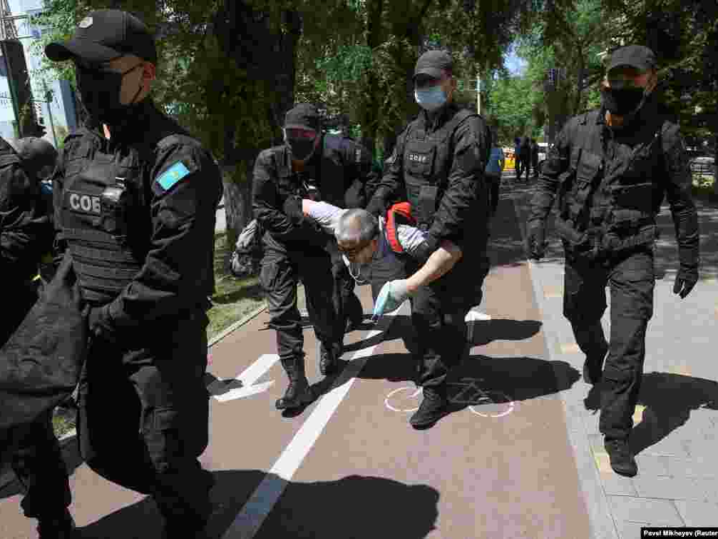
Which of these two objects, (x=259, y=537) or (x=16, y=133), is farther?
(x=16, y=133)

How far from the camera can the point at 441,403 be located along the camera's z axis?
421 cm

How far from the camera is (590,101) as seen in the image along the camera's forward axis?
3624 centimetres

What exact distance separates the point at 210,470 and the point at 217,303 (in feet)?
15.3

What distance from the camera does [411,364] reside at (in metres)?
5.40

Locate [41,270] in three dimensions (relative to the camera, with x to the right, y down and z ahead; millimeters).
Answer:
(-2497, 6, 4746)

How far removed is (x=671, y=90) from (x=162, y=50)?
13.5 m

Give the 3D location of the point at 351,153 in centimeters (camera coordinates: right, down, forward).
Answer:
(-6, -94, 488)

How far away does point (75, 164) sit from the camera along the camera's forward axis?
2.47 metres

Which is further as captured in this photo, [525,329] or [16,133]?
[16,133]

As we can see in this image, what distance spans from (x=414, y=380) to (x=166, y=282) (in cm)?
306

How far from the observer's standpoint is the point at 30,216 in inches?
113

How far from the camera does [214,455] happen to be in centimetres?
392

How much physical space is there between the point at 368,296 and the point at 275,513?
4.87 m

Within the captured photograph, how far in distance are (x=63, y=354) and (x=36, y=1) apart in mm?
47967

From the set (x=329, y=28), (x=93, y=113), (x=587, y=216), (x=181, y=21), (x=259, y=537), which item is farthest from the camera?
(x=329, y=28)

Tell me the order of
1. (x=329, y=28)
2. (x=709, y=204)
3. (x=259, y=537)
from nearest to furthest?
(x=259, y=537)
(x=329, y=28)
(x=709, y=204)

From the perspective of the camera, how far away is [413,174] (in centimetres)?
413

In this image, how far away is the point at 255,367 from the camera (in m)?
5.56

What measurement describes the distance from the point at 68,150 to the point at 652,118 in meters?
3.16

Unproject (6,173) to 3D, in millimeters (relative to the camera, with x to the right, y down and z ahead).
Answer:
(-1665, -451, 2845)

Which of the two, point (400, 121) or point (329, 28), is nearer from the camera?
point (329, 28)

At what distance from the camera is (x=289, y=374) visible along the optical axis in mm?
4595
